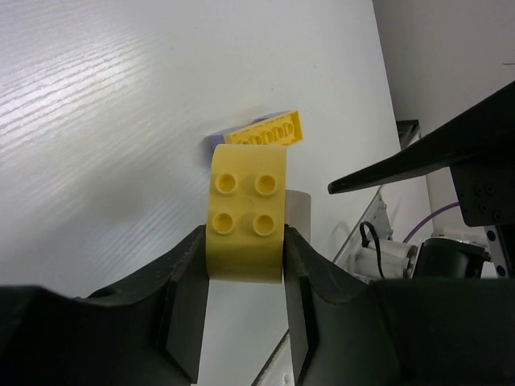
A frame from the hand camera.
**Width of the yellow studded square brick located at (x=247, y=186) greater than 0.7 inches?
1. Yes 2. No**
1

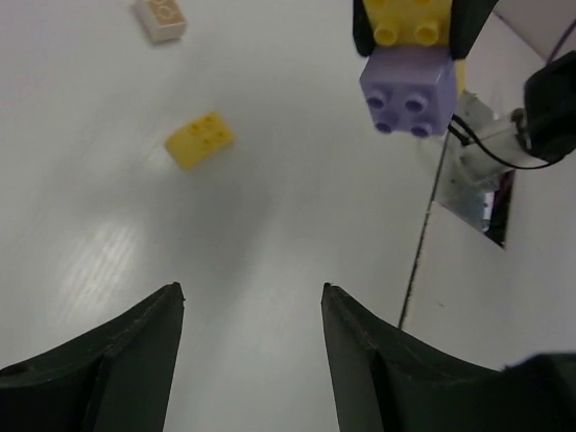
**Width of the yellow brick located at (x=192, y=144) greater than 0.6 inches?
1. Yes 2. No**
1

